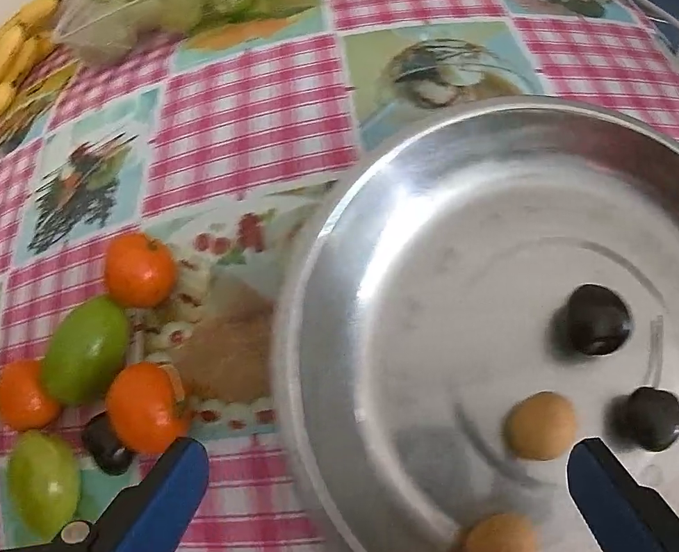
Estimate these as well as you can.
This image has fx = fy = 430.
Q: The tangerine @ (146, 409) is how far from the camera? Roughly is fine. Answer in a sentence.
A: In this image, the depth of the tangerine @ (146, 409) is roughly 6 inches.
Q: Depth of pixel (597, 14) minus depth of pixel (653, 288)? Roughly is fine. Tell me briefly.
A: Depth-wise, pixel (597, 14) exceeds pixel (653, 288) by 3 inches.
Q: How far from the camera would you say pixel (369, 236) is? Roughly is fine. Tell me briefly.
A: The z-distance from the camera to pixel (369, 236) is 7 inches.
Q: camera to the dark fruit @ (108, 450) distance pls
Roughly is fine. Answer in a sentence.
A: The dark fruit @ (108, 450) has a depth from the camera of 6 inches.
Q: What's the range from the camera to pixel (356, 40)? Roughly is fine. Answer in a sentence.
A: As far as I can tell, pixel (356, 40) is 10 inches from the camera.
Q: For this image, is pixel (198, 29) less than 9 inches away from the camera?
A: No
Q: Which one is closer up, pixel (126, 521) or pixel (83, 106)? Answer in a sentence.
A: Between pixel (126, 521) and pixel (83, 106), the one closer to the camera is pixel (126, 521).
